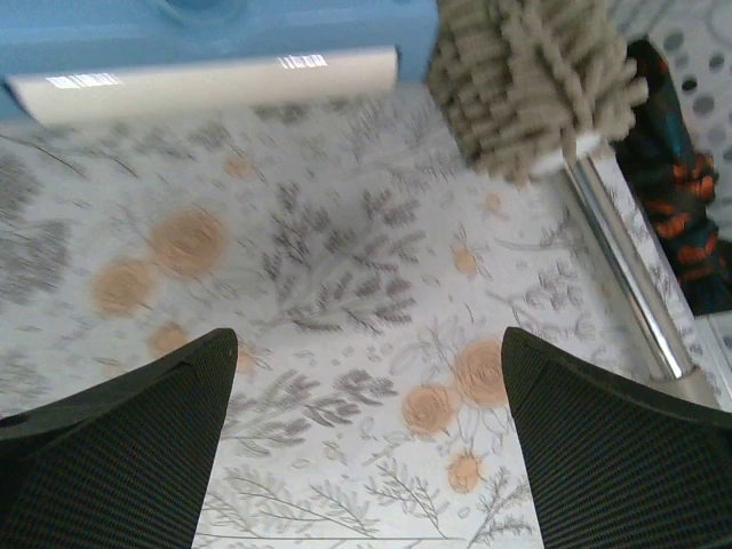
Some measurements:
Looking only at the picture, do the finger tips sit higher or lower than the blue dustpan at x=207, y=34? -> Lower.
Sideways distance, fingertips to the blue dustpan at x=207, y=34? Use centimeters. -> Left: 7.5 centimeters.
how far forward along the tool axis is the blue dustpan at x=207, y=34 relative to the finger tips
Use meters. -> 0.141 meters.
